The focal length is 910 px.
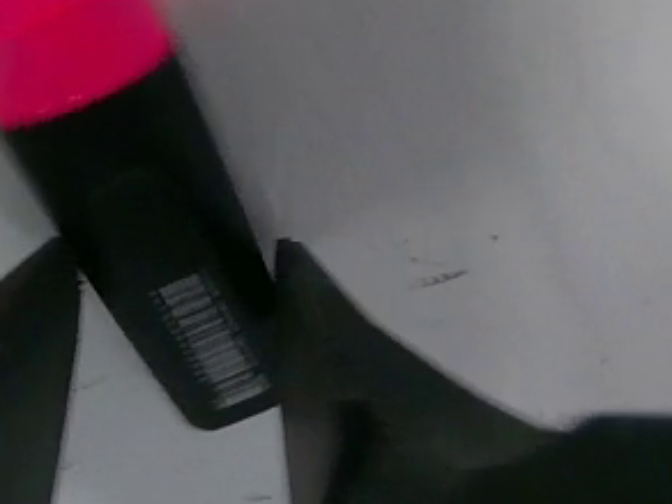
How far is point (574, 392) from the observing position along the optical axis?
0.655 ft

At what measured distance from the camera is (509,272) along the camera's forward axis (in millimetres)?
173

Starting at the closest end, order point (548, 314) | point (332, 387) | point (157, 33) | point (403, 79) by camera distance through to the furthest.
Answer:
point (332, 387) → point (157, 33) → point (403, 79) → point (548, 314)

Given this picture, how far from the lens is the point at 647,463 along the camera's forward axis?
0.117ft

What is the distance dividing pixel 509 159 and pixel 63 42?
0.263 feet

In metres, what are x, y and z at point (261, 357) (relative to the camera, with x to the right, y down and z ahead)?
(-0.012, 0.016, 0.145)

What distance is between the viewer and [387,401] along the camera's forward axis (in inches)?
3.31

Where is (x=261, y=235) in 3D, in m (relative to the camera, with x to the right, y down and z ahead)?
(-0.013, -0.003, 0.154)

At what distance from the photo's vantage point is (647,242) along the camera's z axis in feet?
0.575

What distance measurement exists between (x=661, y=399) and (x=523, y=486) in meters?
0.179

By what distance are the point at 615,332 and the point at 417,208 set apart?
5.7cm

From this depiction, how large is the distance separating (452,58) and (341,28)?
0.019m

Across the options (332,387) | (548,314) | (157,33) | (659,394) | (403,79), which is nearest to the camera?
(332,387)

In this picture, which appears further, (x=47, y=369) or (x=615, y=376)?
(x=615, y=376)

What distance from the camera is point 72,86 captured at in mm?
109

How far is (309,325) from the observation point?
0.351ft

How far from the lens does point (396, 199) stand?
15.5cm

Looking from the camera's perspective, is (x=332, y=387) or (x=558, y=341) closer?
(x=332, y=387)

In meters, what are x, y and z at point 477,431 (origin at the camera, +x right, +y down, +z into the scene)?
(0.011, 0.014, 0.077)

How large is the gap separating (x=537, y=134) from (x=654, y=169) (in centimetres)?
2.5

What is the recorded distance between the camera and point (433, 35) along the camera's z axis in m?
0.136

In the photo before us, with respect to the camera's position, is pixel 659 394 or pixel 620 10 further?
pixel 659 394

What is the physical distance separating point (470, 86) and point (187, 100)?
47 mm
